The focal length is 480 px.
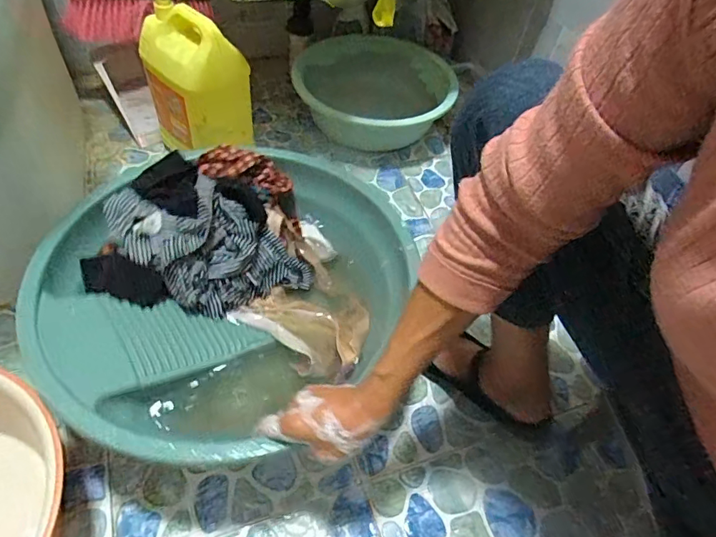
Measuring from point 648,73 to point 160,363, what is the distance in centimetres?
56.2

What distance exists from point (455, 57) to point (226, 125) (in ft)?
2.068

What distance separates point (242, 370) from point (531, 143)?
0.453 meters

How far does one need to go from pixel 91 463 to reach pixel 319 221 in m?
0.460

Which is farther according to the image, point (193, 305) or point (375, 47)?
point (375, 47)

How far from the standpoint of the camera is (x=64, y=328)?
565mm

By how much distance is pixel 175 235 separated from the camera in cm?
63.5

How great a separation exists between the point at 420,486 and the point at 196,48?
2.686 feet

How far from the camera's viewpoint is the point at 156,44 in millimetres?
845

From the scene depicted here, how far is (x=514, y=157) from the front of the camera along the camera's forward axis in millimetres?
346

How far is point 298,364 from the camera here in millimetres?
645

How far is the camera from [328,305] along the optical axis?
29.05 inches

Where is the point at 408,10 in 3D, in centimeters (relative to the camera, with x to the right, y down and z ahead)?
(12.1, -62.0, 115.6)

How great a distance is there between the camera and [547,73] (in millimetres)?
984

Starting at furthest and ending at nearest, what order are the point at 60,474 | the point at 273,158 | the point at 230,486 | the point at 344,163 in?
1. the point at 344,163
2. the point at 273,158
3. the point at 230,486
4. the point at 60,474

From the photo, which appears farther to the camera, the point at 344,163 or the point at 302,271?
the point at 344,163

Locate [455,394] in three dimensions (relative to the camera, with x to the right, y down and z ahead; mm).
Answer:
(144, 186, 711)

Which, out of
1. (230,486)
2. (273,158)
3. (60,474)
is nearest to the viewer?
(60,474)

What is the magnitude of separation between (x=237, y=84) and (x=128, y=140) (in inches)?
14.44

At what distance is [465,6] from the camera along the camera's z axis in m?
1.157

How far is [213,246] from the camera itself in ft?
2.221

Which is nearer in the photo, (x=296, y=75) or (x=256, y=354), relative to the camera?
(x=256, y=354)

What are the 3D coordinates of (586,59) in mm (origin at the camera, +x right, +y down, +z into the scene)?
(139, -127, 293)
